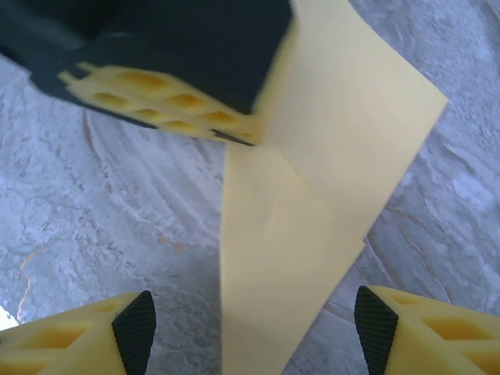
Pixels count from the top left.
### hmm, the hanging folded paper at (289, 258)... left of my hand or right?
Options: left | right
right

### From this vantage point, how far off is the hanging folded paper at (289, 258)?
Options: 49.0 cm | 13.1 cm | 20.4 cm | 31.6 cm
13.1 cm

